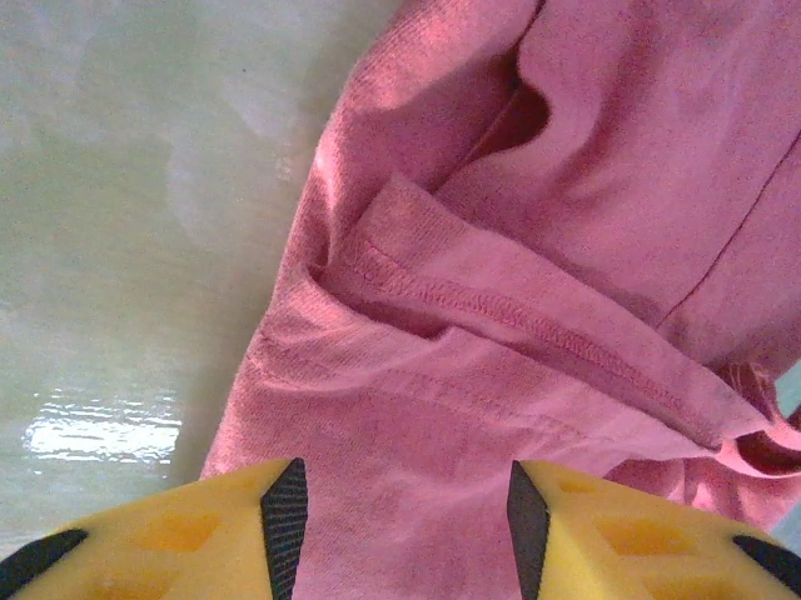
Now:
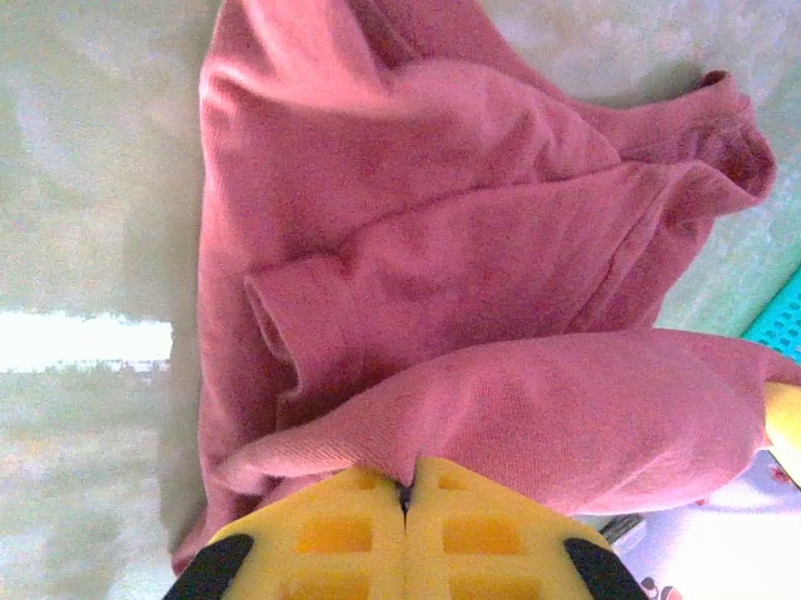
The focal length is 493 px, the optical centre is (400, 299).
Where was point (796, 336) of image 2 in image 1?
out of view
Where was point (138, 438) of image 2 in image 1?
hidden
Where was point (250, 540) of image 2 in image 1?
on the gripper
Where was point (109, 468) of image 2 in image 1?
hidden
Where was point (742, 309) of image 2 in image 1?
out of view
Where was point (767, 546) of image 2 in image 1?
out of view
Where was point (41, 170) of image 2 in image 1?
[175, 227]
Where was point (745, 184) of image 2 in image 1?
out of view
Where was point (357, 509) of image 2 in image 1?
on the gripper
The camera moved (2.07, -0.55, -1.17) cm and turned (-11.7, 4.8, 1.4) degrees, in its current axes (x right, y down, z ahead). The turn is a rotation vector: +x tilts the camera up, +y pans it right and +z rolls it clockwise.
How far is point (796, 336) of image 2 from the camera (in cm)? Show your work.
Same point in image 1: out of view, so can't triangulate
Depth by eye ≈ 44.8 cm
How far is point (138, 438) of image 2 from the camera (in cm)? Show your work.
Same point in image 1: hidden, so can't triangulate
Depth by eye ≈ 15.1 cm
